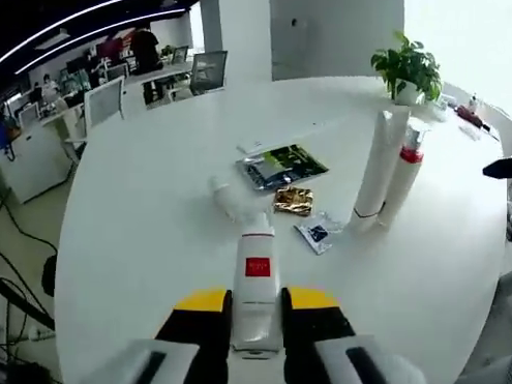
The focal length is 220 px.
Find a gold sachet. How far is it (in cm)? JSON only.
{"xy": [294, 199], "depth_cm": 35.5}
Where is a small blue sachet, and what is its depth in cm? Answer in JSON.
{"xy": [314, 233], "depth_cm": 29.6}
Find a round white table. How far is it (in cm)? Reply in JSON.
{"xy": [149, 210], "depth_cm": 36.3}
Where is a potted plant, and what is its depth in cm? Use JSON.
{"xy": [409, 67], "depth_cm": 62.7}
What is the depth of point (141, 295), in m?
0.239
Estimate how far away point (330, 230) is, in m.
0.299
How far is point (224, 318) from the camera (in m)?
0.087
